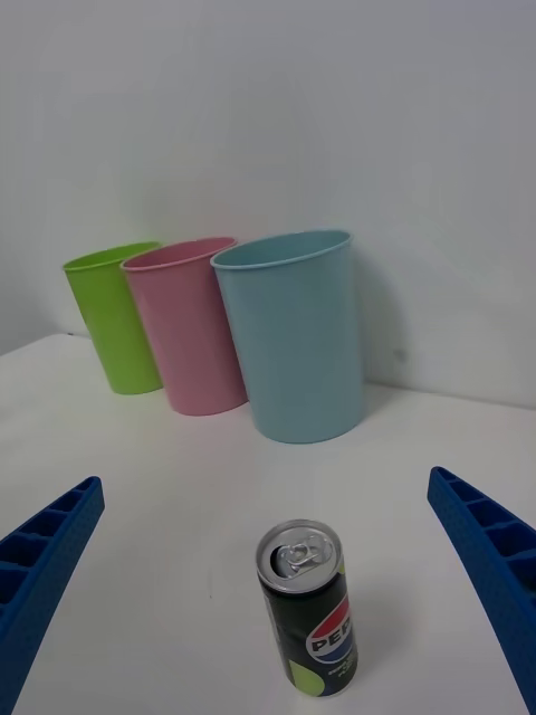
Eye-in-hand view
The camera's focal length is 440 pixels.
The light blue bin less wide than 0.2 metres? Yes.
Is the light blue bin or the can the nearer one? The can.
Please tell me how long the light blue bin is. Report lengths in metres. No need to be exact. Roughly 0.26 metres.
